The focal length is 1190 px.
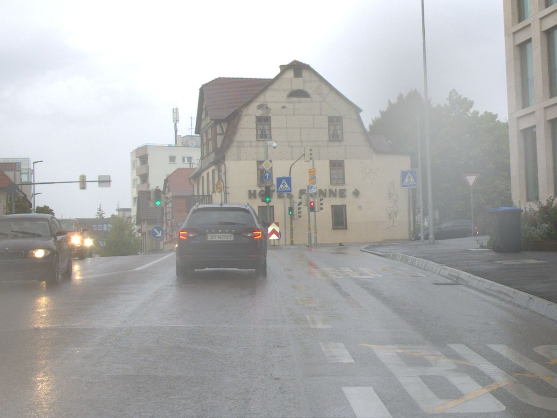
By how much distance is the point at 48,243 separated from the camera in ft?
76.0

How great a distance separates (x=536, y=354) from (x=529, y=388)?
2.16 m

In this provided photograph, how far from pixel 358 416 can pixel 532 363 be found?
328 centimetres

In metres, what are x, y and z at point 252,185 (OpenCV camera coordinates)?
(-1.75, -1.56, 79.84)

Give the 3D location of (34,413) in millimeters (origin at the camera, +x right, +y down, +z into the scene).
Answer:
(-1709, 1423, 8398)

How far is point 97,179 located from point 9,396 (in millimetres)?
70273

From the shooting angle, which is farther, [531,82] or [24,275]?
[531,82]

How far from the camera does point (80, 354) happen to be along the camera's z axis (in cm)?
1132

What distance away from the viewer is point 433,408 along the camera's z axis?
28.4ft

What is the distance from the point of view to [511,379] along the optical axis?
10.0 meters

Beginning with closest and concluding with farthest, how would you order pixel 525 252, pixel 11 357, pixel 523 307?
pixel 11 357
pixel 523 307
pixel 525 252

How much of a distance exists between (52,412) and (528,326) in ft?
24.8

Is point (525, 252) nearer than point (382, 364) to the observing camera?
No

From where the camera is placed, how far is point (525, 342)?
12.7m

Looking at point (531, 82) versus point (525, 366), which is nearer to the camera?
point (525, 366)

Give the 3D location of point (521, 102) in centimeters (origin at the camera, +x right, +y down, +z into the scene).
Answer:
(1076, -470, 5274)

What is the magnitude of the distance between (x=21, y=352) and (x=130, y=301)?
5.37 metres

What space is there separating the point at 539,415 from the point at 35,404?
142 inches

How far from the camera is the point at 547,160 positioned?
50117mm

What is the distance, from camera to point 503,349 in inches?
473

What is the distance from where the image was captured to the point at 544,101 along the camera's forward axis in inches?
1975

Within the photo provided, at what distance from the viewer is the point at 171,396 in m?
8.99

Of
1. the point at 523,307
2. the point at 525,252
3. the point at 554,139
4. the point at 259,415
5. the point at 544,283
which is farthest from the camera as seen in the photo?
the point at 554,139
